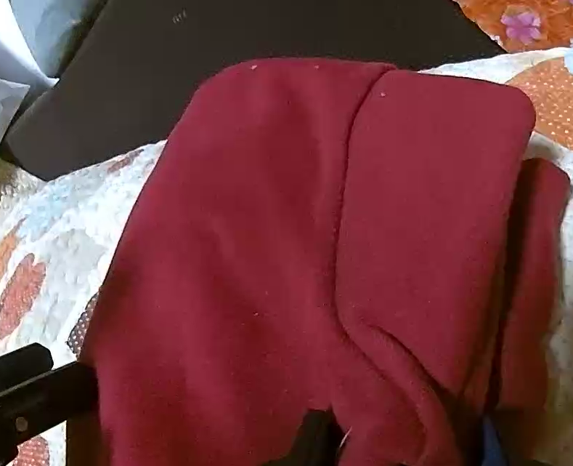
Operator: Check whether the distance from the camera to the point at (332, 377) is below 5.5 cm. Return a boolean.
Robot: False
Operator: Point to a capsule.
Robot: I can't spot any capsule.
